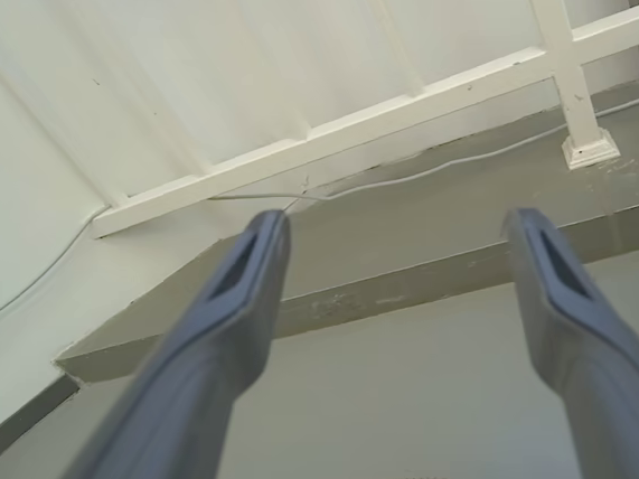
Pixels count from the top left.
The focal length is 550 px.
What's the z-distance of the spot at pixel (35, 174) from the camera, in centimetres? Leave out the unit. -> 99.4
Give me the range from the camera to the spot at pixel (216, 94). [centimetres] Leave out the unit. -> 112.8
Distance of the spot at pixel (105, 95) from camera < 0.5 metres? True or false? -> False.
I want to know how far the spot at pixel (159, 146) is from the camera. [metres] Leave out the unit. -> 1.078
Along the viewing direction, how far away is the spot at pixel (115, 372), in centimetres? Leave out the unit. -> 109.7
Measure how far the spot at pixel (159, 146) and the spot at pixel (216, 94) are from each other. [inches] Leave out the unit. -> 6.3
